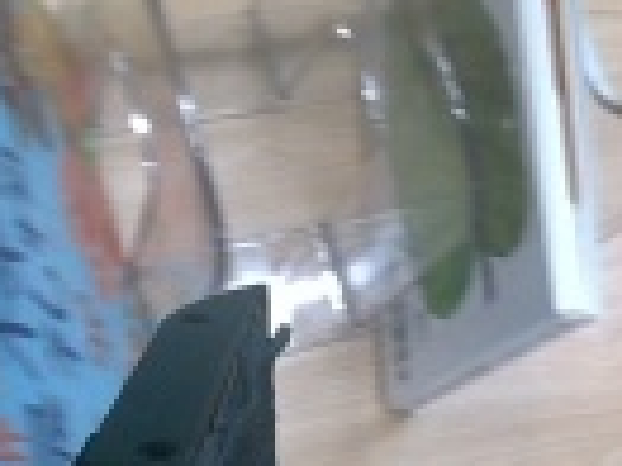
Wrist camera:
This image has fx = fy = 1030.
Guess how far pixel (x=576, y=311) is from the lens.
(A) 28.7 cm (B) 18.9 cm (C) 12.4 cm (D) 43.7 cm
A
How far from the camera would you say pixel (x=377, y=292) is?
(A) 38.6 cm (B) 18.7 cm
A
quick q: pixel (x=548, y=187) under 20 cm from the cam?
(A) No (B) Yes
A
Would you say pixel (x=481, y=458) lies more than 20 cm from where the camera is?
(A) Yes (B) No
A
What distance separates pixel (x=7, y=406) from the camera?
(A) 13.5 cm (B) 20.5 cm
B
